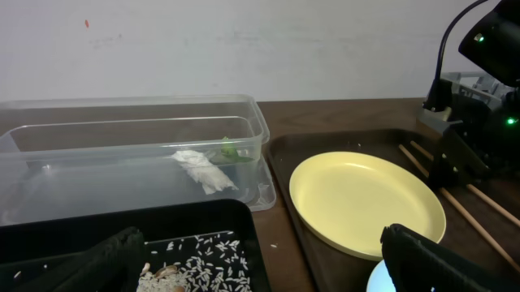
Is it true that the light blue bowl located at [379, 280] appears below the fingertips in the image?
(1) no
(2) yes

2

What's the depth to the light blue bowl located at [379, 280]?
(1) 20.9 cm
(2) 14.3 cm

1

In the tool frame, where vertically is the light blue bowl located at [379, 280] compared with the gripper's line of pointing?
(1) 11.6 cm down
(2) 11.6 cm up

1

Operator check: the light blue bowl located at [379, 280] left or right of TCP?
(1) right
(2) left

1

